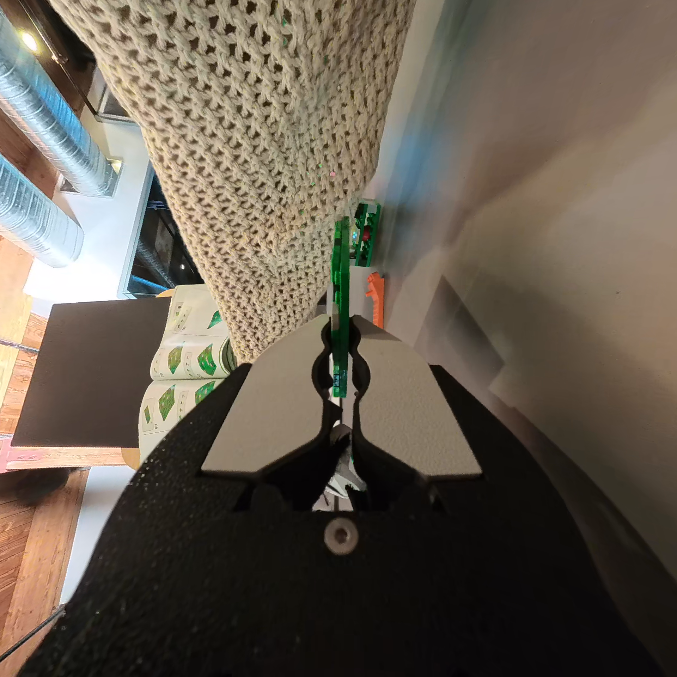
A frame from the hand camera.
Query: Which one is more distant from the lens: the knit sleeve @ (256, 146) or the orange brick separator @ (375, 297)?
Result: the orange brick separator
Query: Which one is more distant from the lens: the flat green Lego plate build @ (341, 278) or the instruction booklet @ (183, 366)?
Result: the instruction booklet
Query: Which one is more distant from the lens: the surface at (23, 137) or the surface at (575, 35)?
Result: the surface at (23, 137)
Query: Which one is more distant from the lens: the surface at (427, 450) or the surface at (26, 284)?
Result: the surface at (26, 284)
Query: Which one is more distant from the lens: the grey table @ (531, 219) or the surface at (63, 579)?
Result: the surface at (63, 579)
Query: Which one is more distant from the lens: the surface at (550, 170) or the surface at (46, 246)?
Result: the surface at (46, 246)
